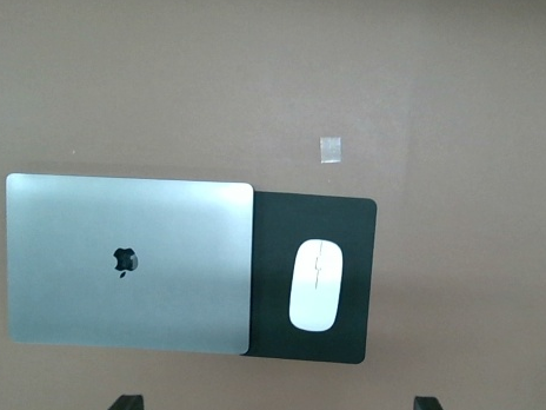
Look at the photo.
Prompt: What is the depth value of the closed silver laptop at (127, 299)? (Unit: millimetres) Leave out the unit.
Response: 571

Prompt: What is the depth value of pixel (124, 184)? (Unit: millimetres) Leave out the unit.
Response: 567

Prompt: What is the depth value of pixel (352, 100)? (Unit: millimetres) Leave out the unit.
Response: 544

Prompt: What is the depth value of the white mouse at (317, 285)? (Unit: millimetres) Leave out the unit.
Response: 552

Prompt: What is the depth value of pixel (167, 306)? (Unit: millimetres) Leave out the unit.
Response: 566

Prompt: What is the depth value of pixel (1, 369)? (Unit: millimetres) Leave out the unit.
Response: 602

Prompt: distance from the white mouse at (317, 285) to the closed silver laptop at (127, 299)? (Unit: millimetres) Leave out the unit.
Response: 235

